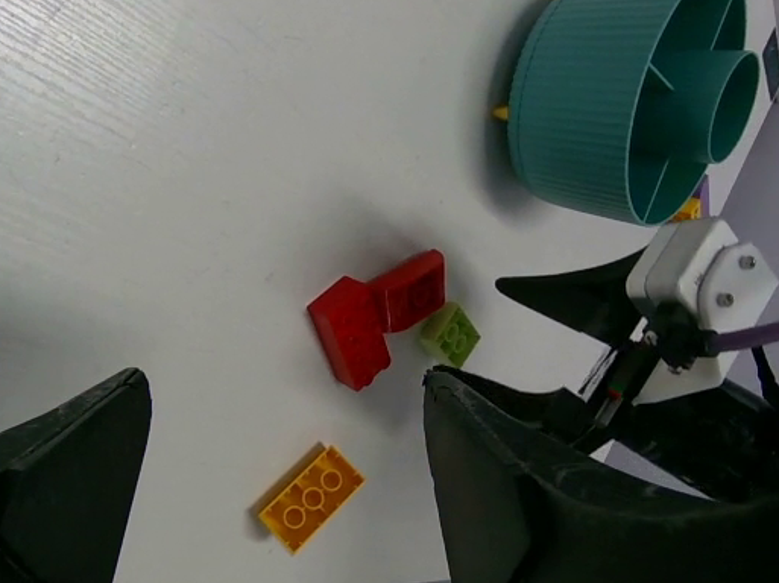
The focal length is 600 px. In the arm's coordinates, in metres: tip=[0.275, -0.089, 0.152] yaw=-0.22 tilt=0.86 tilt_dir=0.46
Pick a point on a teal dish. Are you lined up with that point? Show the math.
Teal dish: at (599, 107)
Going straight down, the gripper lands at: (69, 262)
Gap right in the image ≈ 0.268 m
Gap up in the image ≈ 0.056 m
Image right, in the arm's axes = (cos(yaw), sin(yaw)) = (cos(-0.22), sin(-0.22)) = (0.976, -0.218)
Image up, in the arm's axes = (-sin(yaw), cos(yaw)) = (0.218, 0.976)
Move = gap right * image right + gap up * image up = 0.268 * (0.976, -0.218) + 0.056 * (0.218, 0.976) = (0.274, -0.004) m
Goal = tip + move = (0.275, -0.089) + (0.274, -0.004) = (0.549, -0.093) m
Distance to move = sqrt(0.274^2 + (-0.004)^2) = 0.274 m
Lined up (within 0.02 m)? 0.274 >= 0.02, so no
